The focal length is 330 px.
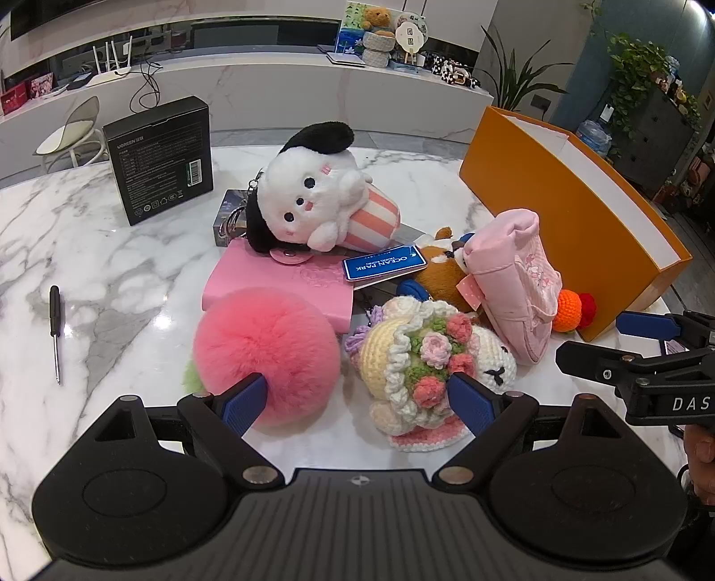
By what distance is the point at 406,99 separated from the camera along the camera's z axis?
1308mm

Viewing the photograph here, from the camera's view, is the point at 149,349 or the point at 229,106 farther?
the point at 229,106

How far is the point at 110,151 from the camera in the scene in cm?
20.6

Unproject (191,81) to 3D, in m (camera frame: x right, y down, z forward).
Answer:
(-0.660, -0.854, 0.984)

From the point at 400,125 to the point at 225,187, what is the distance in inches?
52.34

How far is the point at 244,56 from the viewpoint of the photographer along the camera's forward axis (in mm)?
1091

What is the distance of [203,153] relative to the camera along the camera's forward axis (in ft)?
0.93

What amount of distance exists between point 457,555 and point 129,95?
1.52 m

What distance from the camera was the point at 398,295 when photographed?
0.788ft

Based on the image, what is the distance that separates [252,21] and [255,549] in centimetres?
171.9

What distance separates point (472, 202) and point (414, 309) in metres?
0.27

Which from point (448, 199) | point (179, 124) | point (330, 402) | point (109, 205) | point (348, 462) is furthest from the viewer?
point (448, 199)

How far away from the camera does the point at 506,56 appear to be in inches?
53.97

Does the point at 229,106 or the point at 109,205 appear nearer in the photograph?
the point at 109,205

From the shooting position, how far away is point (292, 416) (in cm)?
16.9

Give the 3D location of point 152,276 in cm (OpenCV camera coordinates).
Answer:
(-17.7, -1.8, 24.8)

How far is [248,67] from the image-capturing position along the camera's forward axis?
40.24 inches

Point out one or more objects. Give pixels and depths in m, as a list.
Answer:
- pink notebook [291, 277]: 0.239 m
- blue card [384, 264]: 0.248 m
- brown plush [443, 273]: 0.234 m
- crocheted flower doll [425, 358]: 0.156 m
- pink fluffy ball [268, 349]: 0.157 m
- black carton [159, 157]: 0.249 m
